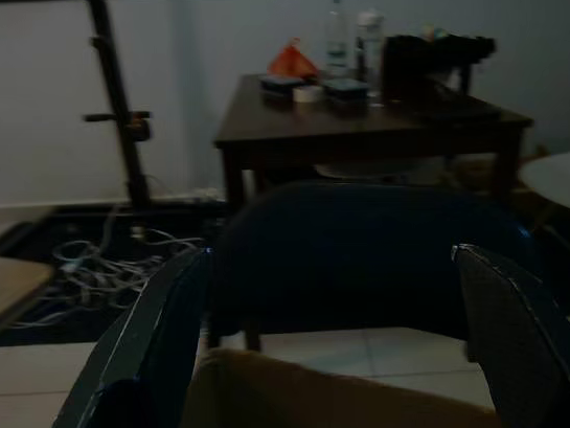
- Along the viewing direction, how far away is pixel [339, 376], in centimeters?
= 48.0
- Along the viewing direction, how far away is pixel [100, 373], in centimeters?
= 6.8
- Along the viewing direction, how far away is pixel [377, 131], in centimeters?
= 91.0
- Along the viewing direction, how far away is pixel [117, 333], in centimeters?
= 7.5
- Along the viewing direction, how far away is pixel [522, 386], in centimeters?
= 7.9
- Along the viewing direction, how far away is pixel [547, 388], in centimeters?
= 7.1
